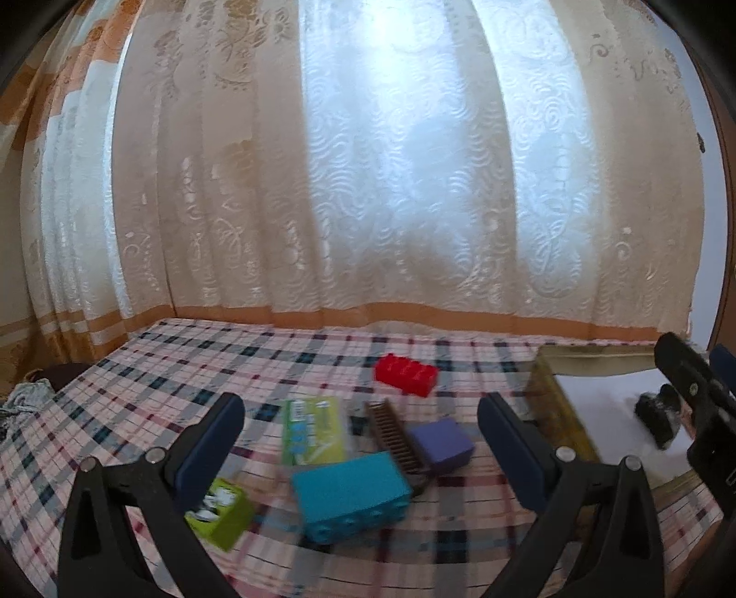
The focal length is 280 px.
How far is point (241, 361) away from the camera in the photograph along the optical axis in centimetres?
33.3

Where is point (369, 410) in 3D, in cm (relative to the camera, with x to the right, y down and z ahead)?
(0.8, 8.2, 23.3)

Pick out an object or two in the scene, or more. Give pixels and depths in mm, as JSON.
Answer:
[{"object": "teal brick", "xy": [351, 496], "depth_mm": 137}, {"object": "brown comb", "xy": [394, 437], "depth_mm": 203}, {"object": "red brick", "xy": [406, 375], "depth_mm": 277}, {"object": "green packet", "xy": [314, 430], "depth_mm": 192}, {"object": "lime box", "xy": [222, 512], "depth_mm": 117}, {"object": "gold tray", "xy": [559, 416], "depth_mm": 171}]

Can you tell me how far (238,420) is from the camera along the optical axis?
3.72 inches

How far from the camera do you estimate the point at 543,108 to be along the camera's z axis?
0.229 m

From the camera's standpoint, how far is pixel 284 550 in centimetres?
12.2

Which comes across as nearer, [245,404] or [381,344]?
[245,404]

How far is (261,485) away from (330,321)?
27.0cm

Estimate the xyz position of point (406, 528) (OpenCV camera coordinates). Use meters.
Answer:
(0.029, 0.135, 0.139)

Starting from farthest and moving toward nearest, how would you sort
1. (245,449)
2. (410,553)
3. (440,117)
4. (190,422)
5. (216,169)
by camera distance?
(216,169) → (440,117) → (190,422) → (245,449) → (410,553)

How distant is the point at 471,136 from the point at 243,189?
1.048 feet

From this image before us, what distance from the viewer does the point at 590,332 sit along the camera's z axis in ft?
1.125

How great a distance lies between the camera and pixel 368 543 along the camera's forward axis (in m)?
0.130

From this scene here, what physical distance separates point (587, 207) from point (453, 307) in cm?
24.5

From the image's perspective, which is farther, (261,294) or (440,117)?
(261,294)

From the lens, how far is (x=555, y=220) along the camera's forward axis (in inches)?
11.44

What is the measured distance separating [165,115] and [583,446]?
2.211 ft

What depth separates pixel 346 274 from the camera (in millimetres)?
382
